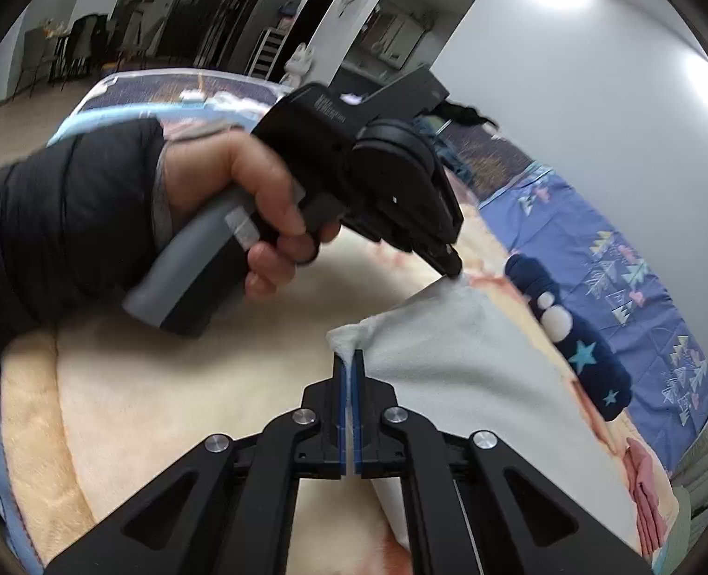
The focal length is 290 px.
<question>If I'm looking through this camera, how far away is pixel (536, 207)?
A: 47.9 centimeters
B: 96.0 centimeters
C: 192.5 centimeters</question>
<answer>B</answer>
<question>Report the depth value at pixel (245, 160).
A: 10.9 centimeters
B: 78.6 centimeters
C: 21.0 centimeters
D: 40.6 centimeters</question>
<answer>A</answer>
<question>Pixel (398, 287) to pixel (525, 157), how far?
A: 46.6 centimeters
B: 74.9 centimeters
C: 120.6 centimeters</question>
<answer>C</answer>
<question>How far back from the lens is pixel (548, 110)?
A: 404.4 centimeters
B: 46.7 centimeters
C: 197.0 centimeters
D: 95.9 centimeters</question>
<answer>D</answer>
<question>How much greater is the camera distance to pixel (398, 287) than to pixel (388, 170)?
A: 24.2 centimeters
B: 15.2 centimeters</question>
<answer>B</answer>
